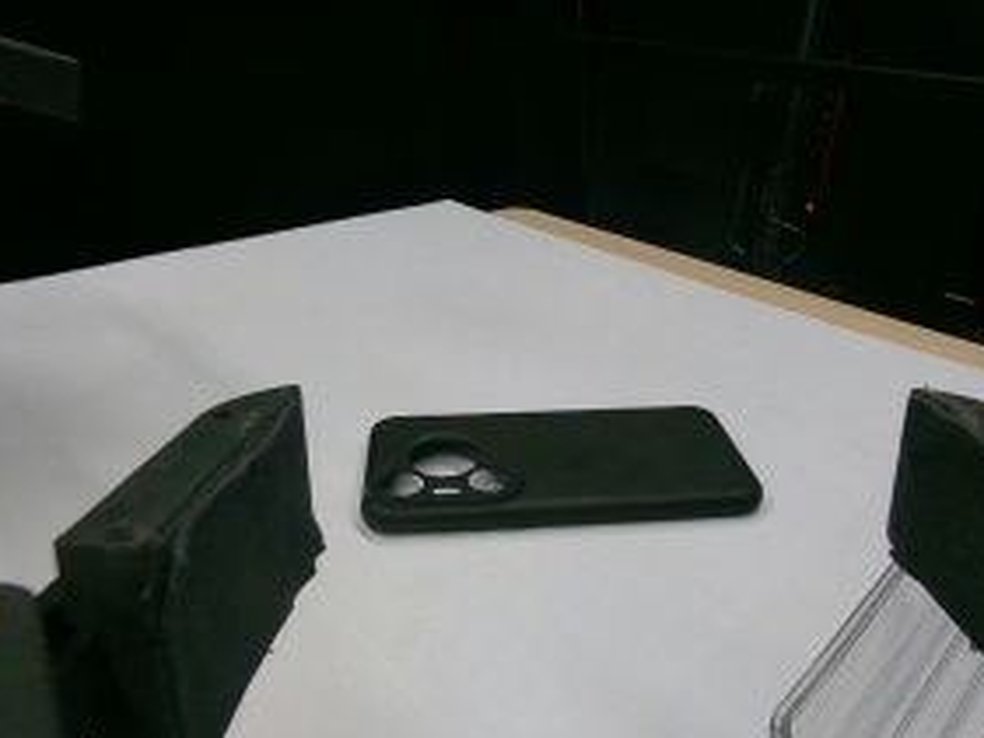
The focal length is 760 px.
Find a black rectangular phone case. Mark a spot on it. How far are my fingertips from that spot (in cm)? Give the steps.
Where the fingertips would meet: pixel (598, 424), depth: about 11.2 cm
Black rectangular phone case: pixel (635, 463), depth: about 32.7 cm
Ahead = object depth - fingertip depth = 32.7 - 11.2 = 21.5 cm
Right of the fingertips: about 3.3 cm
Down from the fingertips: about 2.9 cm
Total distance = sqrt(ahead^2 + right^2 + down^2) = sqrt(21.5^2 + 3.3^2 + 2.9^2) = 21.9 cm
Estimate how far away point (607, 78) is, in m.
1.707
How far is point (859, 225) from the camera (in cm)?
200.5
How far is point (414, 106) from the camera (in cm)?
152.8
